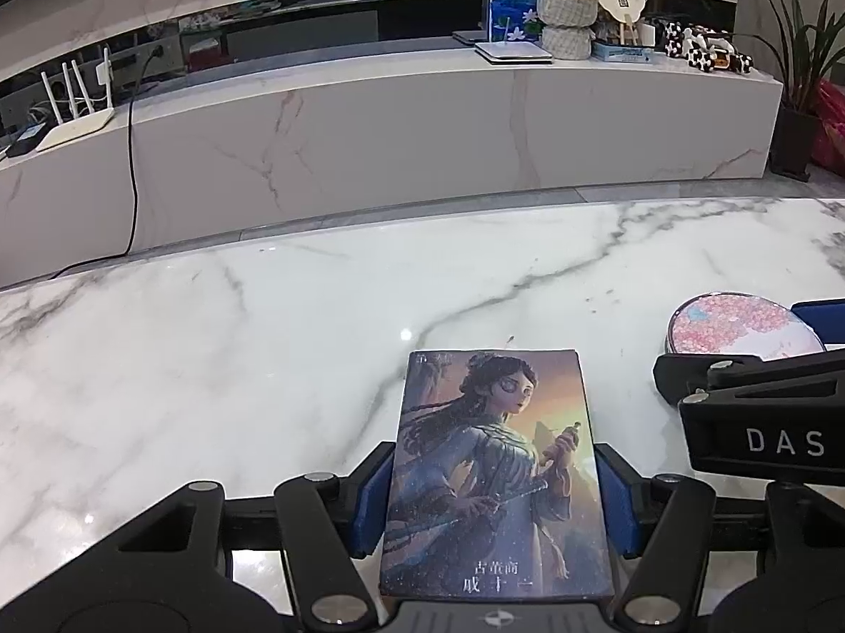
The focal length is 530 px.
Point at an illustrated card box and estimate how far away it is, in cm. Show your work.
Location: (493, 499)
Opposite edges: (392, 476), (597, 475)
Size in pixels = √((597 − 392)² + (476 − 475)²) = 205 px
Physical size ≈ 4.7 cm
Depth = focal length × physical size / size in pixels = 530 × 4.7 / 205 = 12.2 cm
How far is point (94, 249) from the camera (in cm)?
97.9
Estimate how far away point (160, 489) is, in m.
0.16
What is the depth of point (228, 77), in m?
1.08
